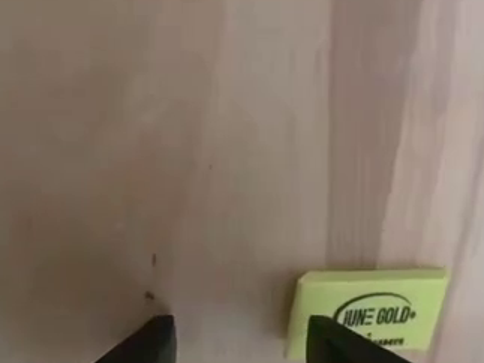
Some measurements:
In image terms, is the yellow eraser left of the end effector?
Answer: nope
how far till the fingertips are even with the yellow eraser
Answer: 0.4 inches
